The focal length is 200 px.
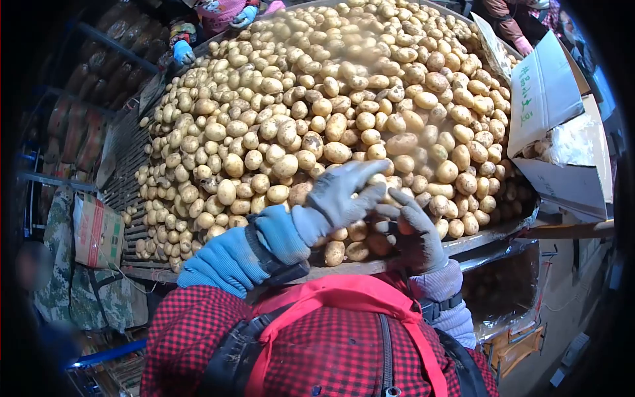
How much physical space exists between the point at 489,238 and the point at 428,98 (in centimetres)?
35.9

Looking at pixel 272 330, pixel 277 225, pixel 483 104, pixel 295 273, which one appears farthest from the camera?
pixel 483 104

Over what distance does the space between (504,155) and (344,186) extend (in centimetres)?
47.0

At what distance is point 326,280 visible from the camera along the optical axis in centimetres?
27.4

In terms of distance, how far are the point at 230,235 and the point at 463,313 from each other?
1.455 feet

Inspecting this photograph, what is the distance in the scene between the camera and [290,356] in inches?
7.04

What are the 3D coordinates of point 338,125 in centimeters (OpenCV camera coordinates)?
(3.8, -17.2, 43.4)

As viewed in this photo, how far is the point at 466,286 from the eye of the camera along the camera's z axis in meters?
0.555

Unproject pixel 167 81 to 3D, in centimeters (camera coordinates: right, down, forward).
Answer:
(-79.4, -62.5, 68.2)

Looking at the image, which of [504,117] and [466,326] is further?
[504,117]

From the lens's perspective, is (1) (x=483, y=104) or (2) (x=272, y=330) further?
(1) (x=483, y=104)

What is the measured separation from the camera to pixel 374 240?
420 mm

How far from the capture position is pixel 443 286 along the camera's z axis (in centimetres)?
28.9

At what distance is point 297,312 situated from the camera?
0.596 ft

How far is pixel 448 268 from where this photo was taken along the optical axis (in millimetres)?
297

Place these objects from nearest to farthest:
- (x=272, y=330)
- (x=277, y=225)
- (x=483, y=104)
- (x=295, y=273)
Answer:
(x=272, y=330) → (x=277, y=225) → (x=295, y=273) → (x=483, y=104)

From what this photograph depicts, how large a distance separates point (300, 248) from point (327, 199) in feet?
0.249

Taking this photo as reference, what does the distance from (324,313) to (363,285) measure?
13.2cm

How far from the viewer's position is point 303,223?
0.286 meters

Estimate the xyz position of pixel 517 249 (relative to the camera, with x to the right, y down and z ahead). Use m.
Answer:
(0.523, 0.125, 0.335)

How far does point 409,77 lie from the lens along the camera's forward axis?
0.394m

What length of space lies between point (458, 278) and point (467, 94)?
0.424 metres

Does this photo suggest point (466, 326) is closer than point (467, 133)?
Yes
